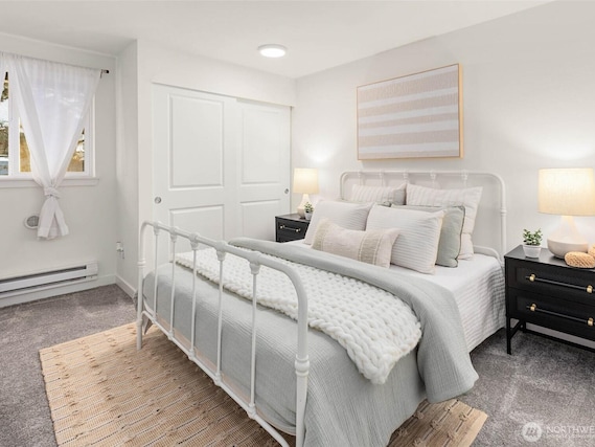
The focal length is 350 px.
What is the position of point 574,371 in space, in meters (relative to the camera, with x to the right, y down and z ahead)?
(1.66, 0.88, 2.18)

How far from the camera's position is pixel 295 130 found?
4.30 metres

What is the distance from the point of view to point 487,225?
2810 millimetres

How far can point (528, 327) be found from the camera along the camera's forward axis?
266 centimetres

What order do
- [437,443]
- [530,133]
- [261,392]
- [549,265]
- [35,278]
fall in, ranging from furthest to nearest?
[35,278], [530,133], [549,265], [437,443], [261,392]

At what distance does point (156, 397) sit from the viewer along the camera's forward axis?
1.84 meters

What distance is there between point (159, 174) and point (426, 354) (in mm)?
2682

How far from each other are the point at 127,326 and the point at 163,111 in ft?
6.22

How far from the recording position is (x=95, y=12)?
2488 mm

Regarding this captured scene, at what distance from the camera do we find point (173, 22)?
2646mm

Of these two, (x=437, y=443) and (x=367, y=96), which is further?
(x=367, y=96)

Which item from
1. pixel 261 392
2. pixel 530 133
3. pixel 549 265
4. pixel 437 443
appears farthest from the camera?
pixel 530 133

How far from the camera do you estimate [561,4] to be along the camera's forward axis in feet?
7.84

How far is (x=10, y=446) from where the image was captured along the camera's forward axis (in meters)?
1.49

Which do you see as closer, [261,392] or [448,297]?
[261,392]

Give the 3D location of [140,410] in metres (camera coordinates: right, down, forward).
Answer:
(-0.79, 0.94, 1.74)

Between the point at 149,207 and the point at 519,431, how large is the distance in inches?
118

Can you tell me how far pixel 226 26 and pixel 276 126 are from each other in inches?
60.6

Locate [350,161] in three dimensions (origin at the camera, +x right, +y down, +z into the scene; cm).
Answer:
(56, -65, 373)

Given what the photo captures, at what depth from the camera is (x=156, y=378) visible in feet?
6.58

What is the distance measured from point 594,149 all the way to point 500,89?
744 millimetres

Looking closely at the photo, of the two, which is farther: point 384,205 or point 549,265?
point 384,205

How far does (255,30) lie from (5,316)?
10.2 ft
